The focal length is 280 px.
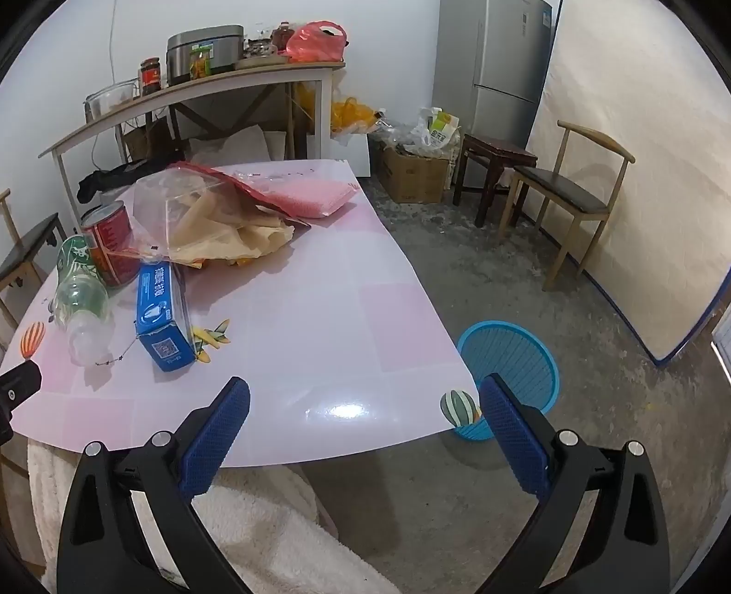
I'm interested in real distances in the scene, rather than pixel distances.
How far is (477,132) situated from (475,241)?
80.8cm

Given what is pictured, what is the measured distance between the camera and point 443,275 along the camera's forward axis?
106.9 centimetres

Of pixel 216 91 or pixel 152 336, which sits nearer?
pixel 152 336

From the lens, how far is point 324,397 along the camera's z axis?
0.185 meters

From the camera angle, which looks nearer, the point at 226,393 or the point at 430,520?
the point at 226,393

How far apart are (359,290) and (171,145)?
1976 millimetres

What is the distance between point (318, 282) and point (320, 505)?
50.0 cm

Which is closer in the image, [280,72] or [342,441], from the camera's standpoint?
[342,441]

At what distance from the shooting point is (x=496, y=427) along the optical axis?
0.085m

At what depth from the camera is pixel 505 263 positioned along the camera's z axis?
1174mm

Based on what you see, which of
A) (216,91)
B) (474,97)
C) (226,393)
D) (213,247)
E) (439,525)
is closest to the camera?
(226,393)

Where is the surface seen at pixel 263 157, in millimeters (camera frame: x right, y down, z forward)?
(-505, -695, 1229)

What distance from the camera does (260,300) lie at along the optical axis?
0.252 meters

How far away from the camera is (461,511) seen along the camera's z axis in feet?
1.553

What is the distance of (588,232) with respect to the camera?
110.2 centimetres

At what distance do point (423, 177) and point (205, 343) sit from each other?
1491mm

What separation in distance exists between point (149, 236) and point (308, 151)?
1518 millimetres

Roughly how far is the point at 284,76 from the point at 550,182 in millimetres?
1065

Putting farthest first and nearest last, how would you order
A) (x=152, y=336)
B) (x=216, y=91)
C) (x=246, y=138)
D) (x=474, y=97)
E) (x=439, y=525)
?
(x=474, y=97) → (x=246, y=138) → (x=216, y=91) → (x=439, y=525) → (x=152, y=336)

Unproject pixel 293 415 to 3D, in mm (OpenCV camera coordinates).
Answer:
(-48, 79, 173)

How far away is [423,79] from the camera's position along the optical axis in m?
1.685

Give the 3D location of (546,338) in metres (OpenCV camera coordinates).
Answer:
(0.643, 0.144, 0.854)

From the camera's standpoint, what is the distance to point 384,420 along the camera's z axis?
176mm
